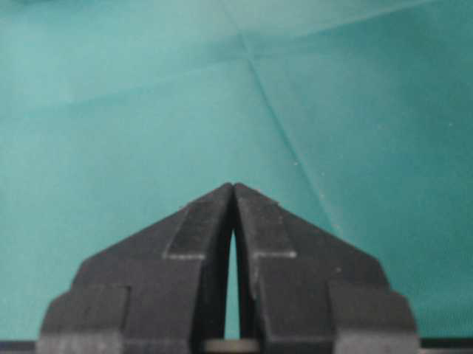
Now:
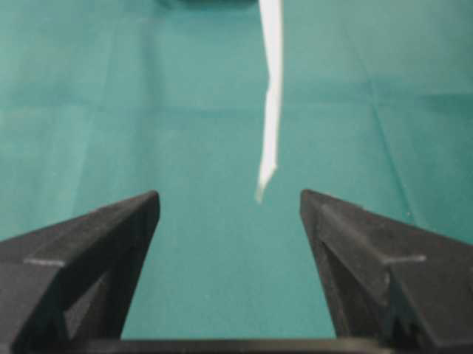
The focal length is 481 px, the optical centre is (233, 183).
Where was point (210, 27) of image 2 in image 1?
[69, 13]
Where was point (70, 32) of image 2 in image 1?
out of view
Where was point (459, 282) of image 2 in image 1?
on the gripper
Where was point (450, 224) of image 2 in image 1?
[339, 164]
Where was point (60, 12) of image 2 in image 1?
out of view
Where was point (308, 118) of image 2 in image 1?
[183, 87]
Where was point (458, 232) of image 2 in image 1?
[348, 170]
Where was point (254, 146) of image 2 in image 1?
[131, 130]
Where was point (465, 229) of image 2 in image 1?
[354, 166]
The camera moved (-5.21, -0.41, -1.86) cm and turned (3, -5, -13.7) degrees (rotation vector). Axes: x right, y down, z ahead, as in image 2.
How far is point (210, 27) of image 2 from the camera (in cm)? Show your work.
In image 1: (69, 13)
Lens distortion: small
With the camera's turn undone = (69, 13) rotated by (-3, 5, 13.7) degrees = (157, 16)
Disparity in x = 157 − 210 = -53 px
Pixels from centre = 157 − 233 = -76 px
Depth = (focal length × move right − pixels from centre × move ahead) ÷ disparity = (481 × (-5.21) − (-76) × (-1.86)) ÷ (-53) = (-2506.01 − 141.36) ÷ (-53) = -2647.37 ÷ (-53) = 50.0 cm
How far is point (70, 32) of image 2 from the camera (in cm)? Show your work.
In image 1: out of view, so can't triangulate
Estimated depth ≈ 49.4 cm
